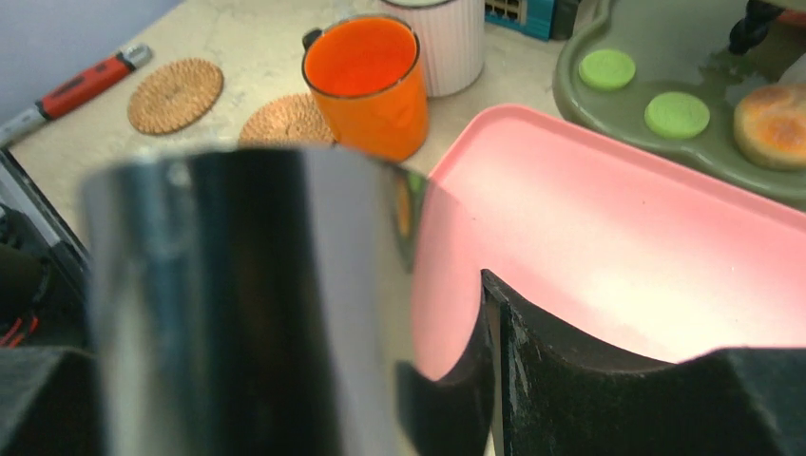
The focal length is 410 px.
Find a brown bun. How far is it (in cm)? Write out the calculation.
Location: (771, 111)
Edge pixels: (769, 85), (769, 167)
Apparent size = 167 - 85 = 82 px
Physical size ~ 5.9 cm
Distance = focal length * physical size / apparent size = 410 * 5.9 / 82 = 29.5 cm
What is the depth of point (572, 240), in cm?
29.5
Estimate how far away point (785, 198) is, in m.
0.28
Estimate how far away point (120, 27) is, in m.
0.53
